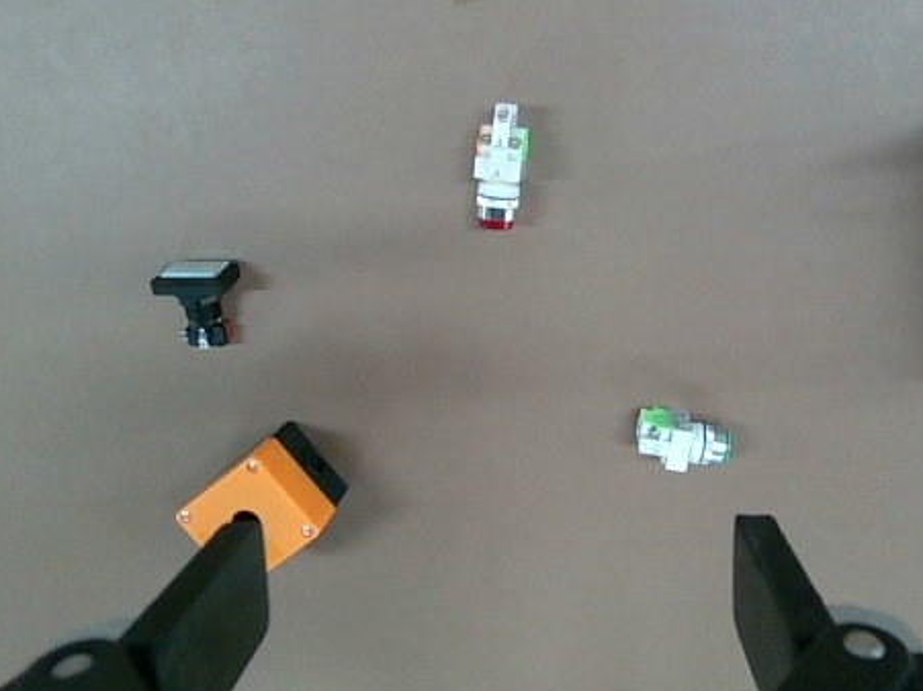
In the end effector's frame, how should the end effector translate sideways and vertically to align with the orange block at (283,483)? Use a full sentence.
It's 6.9 in to the left and 5.4 in down in the gripper's frame.
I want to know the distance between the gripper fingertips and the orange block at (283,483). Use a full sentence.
The distance separating the orange block at (283,483) from the fingertips is 16.8 in.
